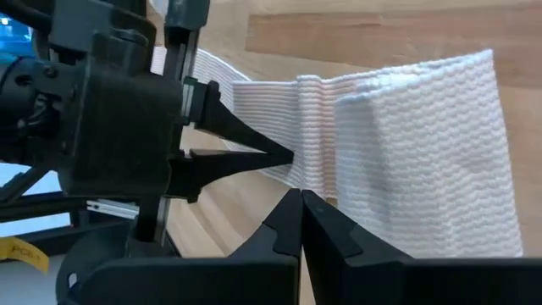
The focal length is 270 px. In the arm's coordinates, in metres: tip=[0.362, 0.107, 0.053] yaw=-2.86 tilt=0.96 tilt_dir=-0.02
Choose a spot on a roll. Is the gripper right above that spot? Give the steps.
Roll: at (423, 161)
Spot straight below the gripper: (389, 180)
Offset right in the image ≈ 0.028 m
Offset up in the image ≈ 0.016 m
Image right, in the arm's axes = (cos(yaw), sin(yaw)) = (cos(-2.86), sin(-2.86)) = (-0.961, -0.278)
Image up, in the arm's axes = (-sin(yaw), cos(yaw)) = (0.278, -0.961)
Move = offset right · image right + offset up · image up = 0.028 · (-0.961, -0.278) + 0.016 · (0.278, -0.961) = (-0.022, -0.023) m
Goal = tip + move = (0.362, 0.107) + (-0.022, -0.023) = (0.340, 0.084) m
Distance to move = √((-0.022)² + (-0.023)²) = 0.032 m
Lined up (within 0.02 m)? 0.032 ≥ 0.02, so no
